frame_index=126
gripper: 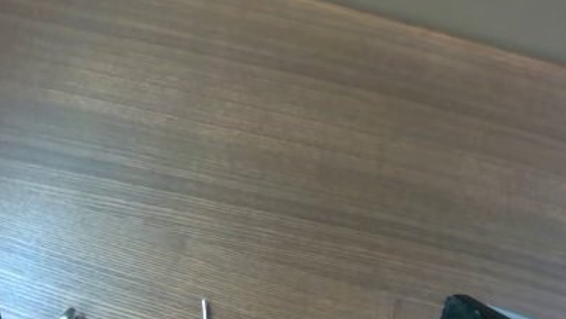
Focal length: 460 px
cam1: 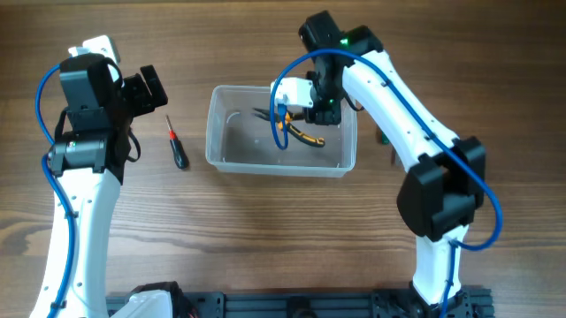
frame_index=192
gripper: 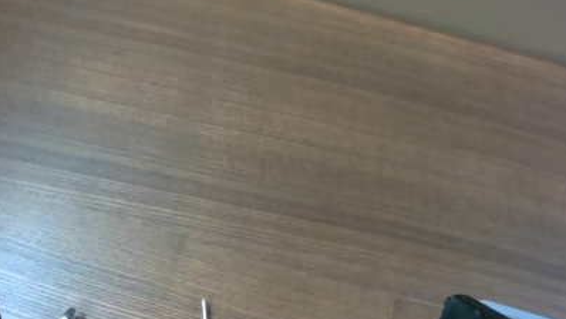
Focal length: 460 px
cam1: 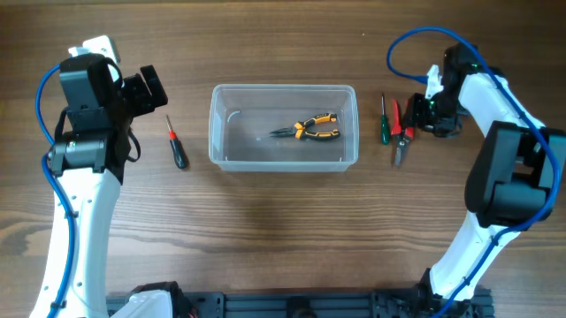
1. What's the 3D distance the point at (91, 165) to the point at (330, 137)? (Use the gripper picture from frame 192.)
Around 20.6 cm
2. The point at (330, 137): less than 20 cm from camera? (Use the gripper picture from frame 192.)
No
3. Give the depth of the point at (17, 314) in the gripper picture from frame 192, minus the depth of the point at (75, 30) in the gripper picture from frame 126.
-11.5 cm
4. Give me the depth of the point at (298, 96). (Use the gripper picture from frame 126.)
Around 43.0 cm
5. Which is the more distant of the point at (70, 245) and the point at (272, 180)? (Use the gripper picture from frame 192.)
The point at (272, 180)
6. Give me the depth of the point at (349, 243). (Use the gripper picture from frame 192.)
Around 37.5 cm
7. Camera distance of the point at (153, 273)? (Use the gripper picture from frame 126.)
Around 33.3 cm
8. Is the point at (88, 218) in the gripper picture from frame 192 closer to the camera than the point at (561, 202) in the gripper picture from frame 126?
Yes
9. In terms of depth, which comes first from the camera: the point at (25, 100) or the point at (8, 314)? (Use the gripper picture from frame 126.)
The point at (8, 314)
